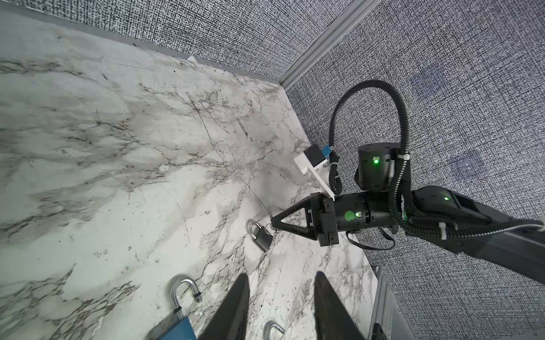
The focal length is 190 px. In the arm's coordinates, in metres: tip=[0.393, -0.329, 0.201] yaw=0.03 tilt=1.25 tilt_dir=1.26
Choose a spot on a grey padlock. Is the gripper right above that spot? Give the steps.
Grey padlock: at (262, 237)
Where the gripper would land: (150, 307)
Error right in the picture: about 0.138 m
Error up in the picture: about 0.100 m
Picture right, in the arm's axes = (cos(yaw), sin(yaw)) = (cos(0.03), sin(0.03)) = (1.000, 0.030)
Picture up, in the arm's axes = (-sin(yaw), cos(yaw)) = (-0.030, 1.000)
Move = error right * picture right + error up * picture up = 0.138 * (1.000, 0.030) + 0.100 * (-0.030, 1.000) = (0.135, 0.104) m
Target = tip + move = (0.393, -0.329) + (0.135, 0.104) = (0.528, -0.225) m
Length of the move = sqrt(0.135^2 + 0.104^2) = 0.170 m
Lined up (within 0.02 m)? 0.170 >= 0.02, so no
